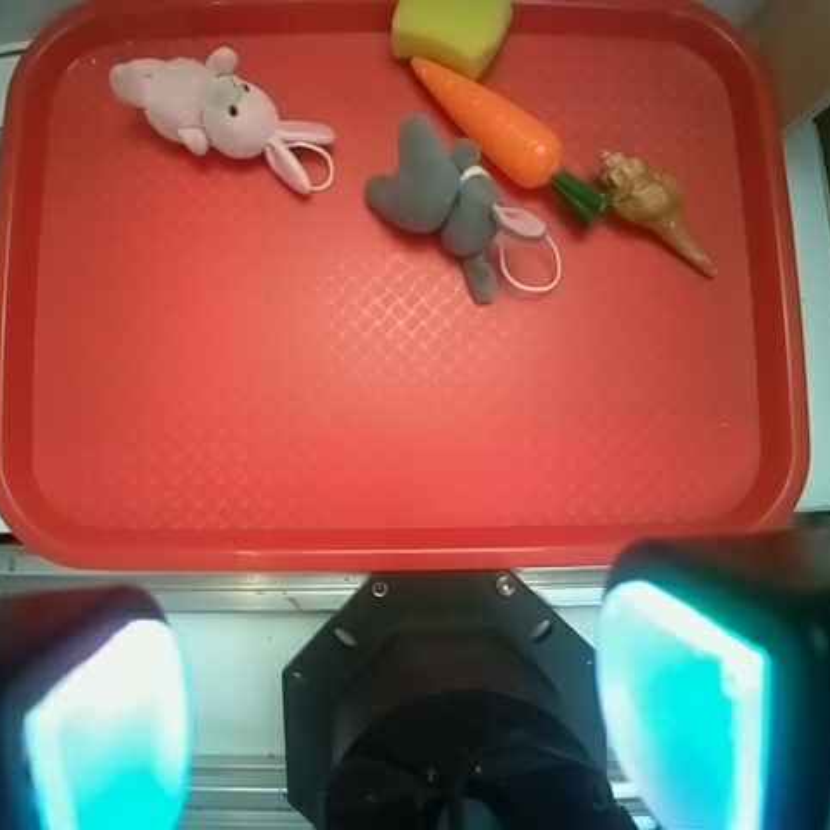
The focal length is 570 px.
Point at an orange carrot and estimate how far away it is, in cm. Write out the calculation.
Position in the image: (490, 120)
Endpoints: (465, 135), (503, 97)
Size in the image = √((503 − 465)² + (135 − 97)²) = 54 px
Physical size ≈ 2.5 cm
Depth = focal length × physical size ÷ size in the image = 570 × 2.5 ÷ 54 = 26.4 cm
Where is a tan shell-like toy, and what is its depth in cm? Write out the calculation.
Position in the image: (656, 206)
Endpoints: (647, 228), (676, 185)
Size in the image = √((676 − 647)² + (228 − 185)²) = 52 px
Physical size ≈ 2.4 cm
Depth = focal length × physical size ÷ size in the image = 570 × 2.4 ÷ 52 = 26.3 cm
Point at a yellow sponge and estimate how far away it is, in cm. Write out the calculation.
Position in the image: (452, 26)
Endpoints: (391, 40), (502, 40)
Size in the image = 502 − 391 = 111 px
Physical size ≈ 5.5 cm
Depth = focal length × physical size ÷ size in the image = 570 × 5.5 ÷ 111 = 28.2 cm
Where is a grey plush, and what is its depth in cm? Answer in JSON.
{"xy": [438, 189], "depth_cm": 25.1}
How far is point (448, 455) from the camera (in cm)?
28.2
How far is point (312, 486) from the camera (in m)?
0.279
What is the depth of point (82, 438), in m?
0.276
